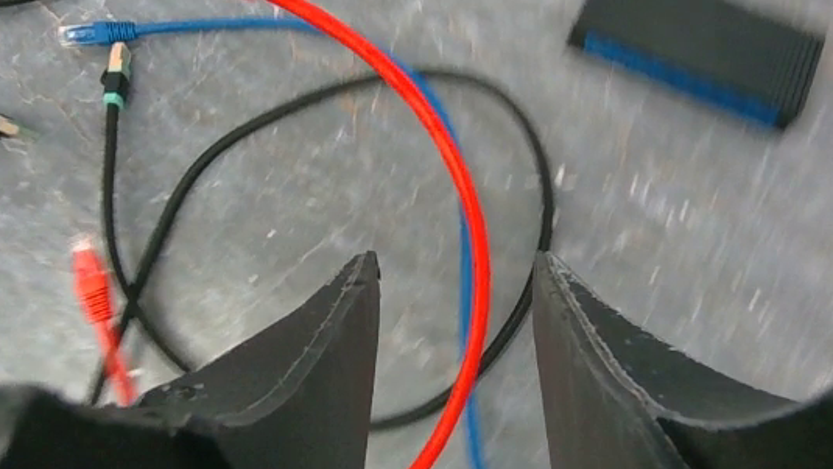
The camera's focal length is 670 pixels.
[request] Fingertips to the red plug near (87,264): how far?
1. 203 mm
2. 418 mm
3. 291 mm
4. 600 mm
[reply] 3.
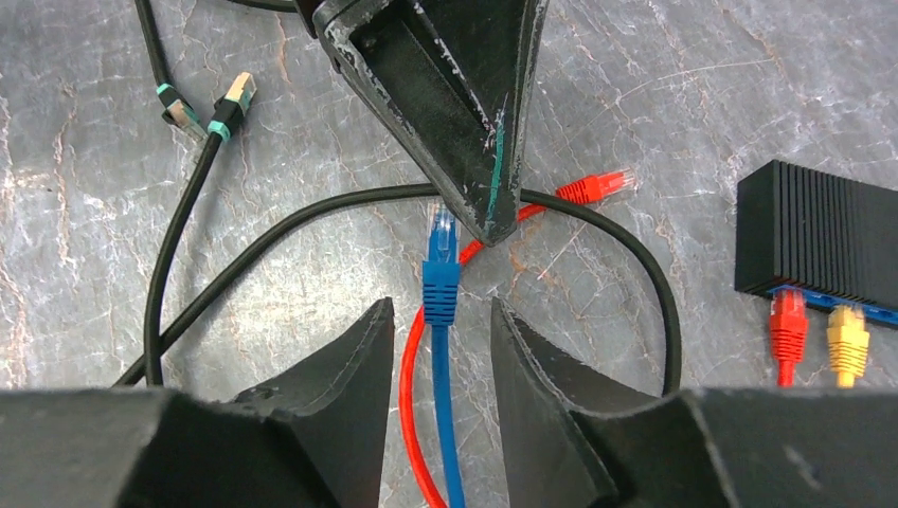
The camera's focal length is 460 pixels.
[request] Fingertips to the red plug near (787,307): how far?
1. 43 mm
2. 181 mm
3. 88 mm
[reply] 2.
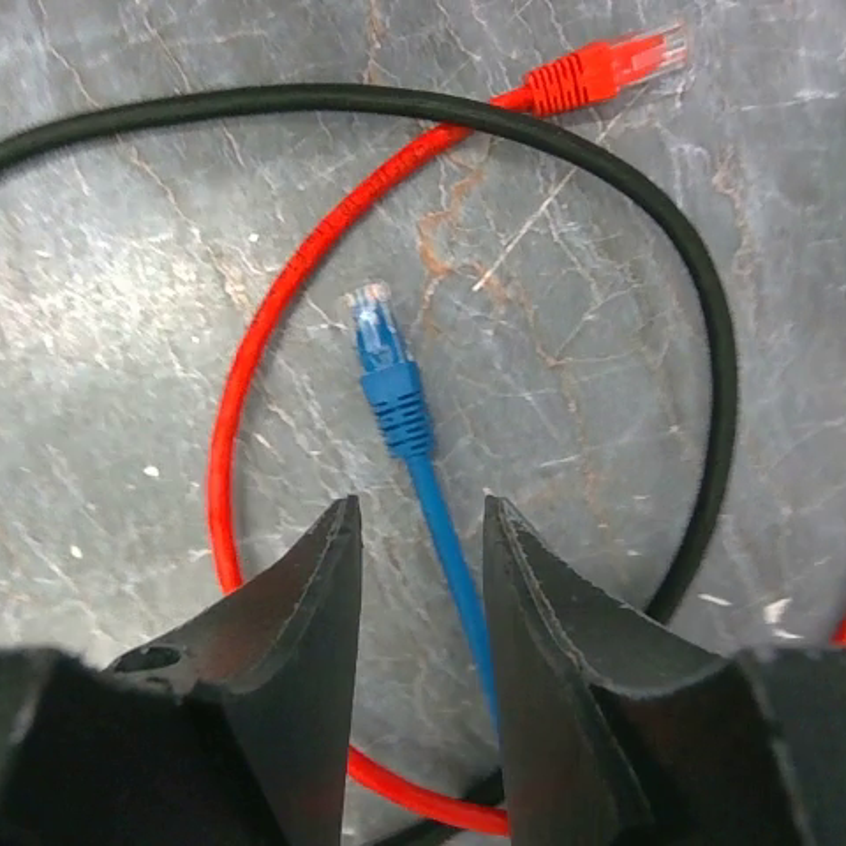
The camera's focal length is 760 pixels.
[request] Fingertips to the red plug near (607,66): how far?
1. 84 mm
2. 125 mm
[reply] 2.
